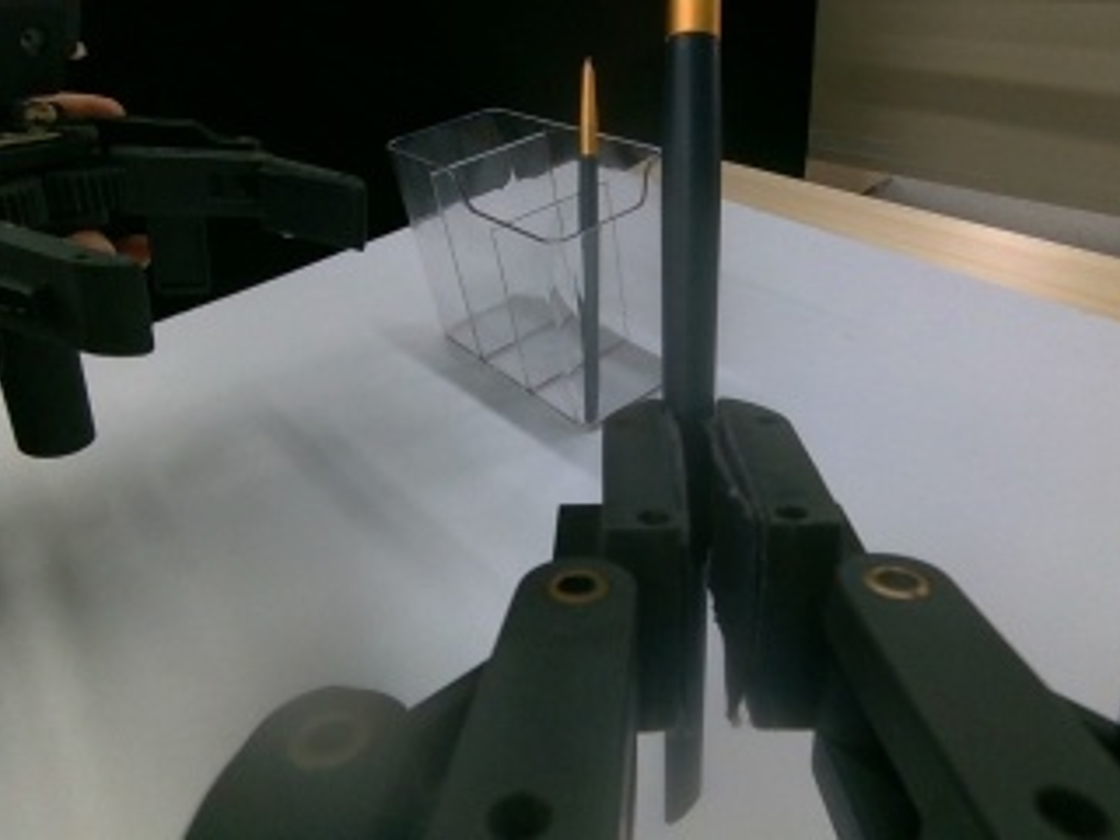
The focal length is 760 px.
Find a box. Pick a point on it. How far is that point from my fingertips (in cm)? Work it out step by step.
Where the fingertips would meet: at (681, 477), depth ≈ 11.2 cm
Box: at (530, 264), depth ≈ 28.6 cm
Ahead = object depth - fingertip depth = 28.6 - 11.2 = 17.4 cm
Right of the fingertips ≈ -4.3 cm
Down from the fingertips ≈ -6.8 cm
Total distance = sqrt(ahead^2 + right^2 + down^2) = sqrt(17.4^2 + (-4.3)^2 + (-6.8)^2) = 19.2 cm
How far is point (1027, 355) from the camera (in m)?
0.318
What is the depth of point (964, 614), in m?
0.064
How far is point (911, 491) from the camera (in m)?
0.264
